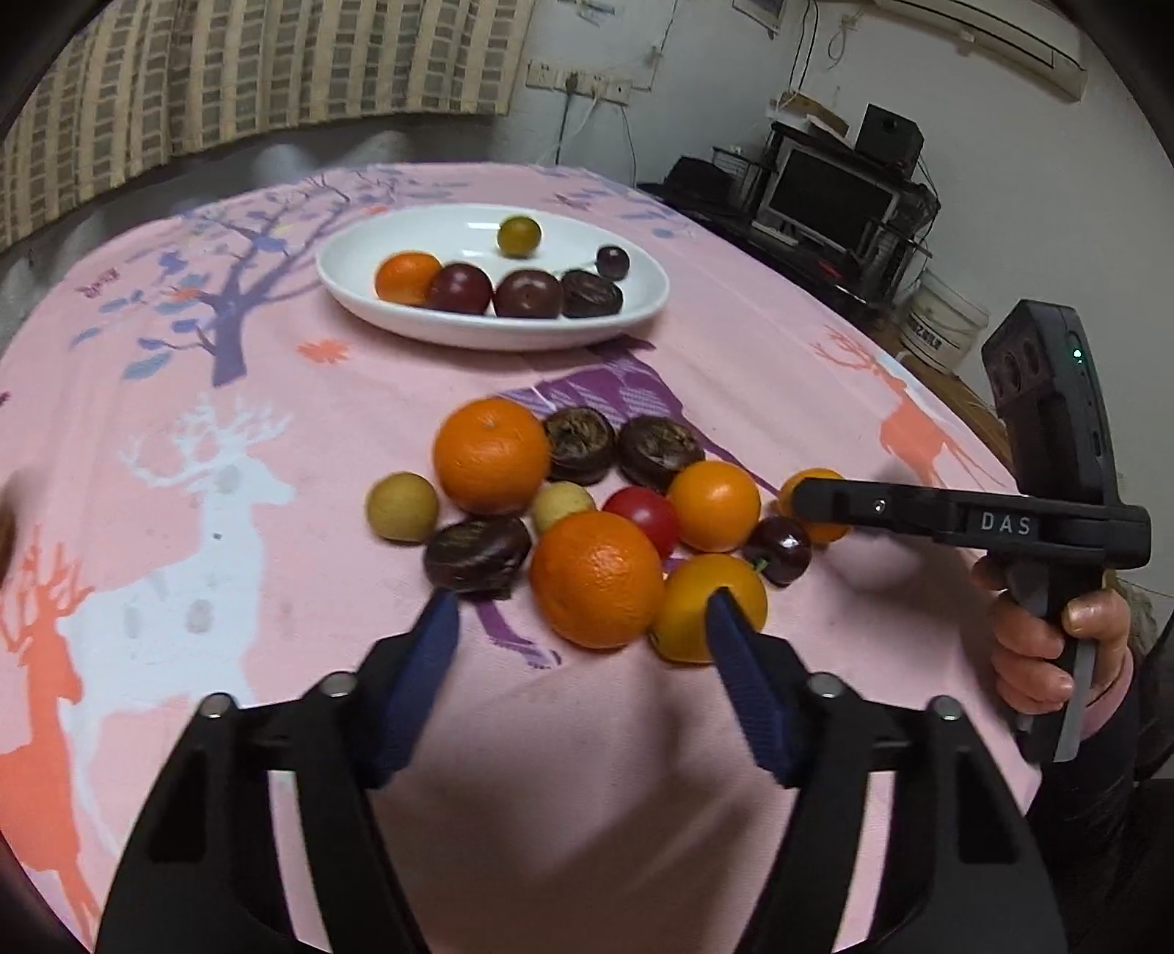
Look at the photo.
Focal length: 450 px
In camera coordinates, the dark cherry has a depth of 6.7 in.
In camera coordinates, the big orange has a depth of 4.9 in.
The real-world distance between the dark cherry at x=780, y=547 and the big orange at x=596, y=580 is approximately 3.5 in.
